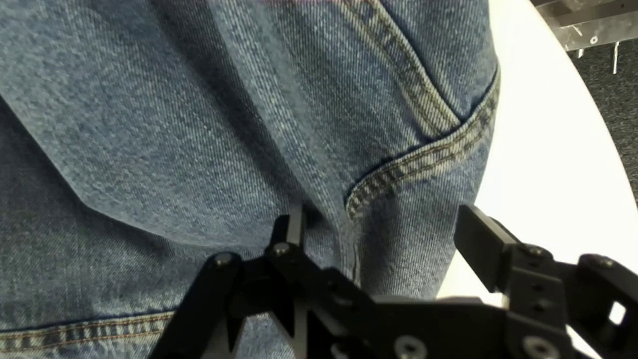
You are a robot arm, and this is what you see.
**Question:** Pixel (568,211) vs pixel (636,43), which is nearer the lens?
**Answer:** Pixel (568,211).

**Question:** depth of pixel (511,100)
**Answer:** 22.5cm.

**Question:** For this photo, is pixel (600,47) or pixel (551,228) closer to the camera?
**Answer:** Pixel (551,228).

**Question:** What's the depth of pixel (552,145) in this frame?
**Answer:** 23.6cm.

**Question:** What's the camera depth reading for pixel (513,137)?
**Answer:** 23.3cm.

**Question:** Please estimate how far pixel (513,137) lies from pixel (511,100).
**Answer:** 2.5cm.

